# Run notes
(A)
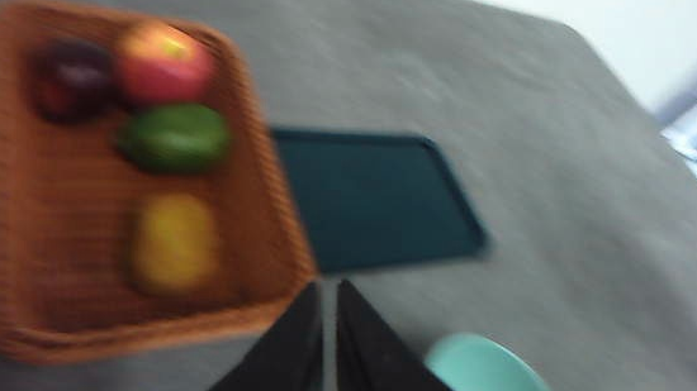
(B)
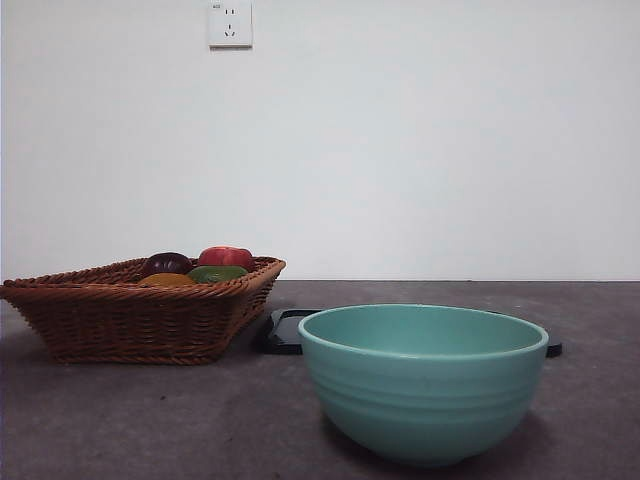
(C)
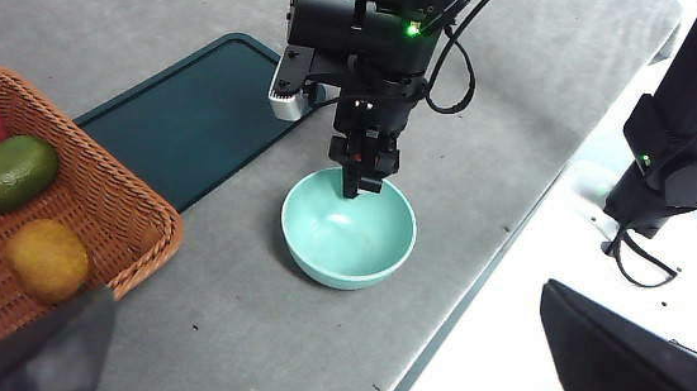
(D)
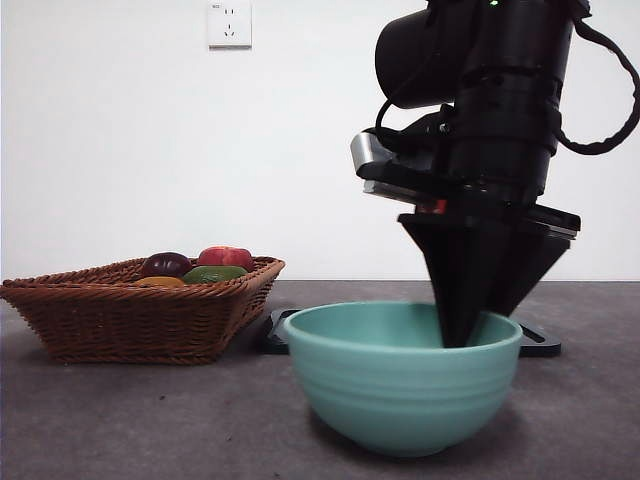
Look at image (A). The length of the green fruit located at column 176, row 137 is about 3.2 inches.
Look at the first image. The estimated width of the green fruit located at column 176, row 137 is 2.0 inches.
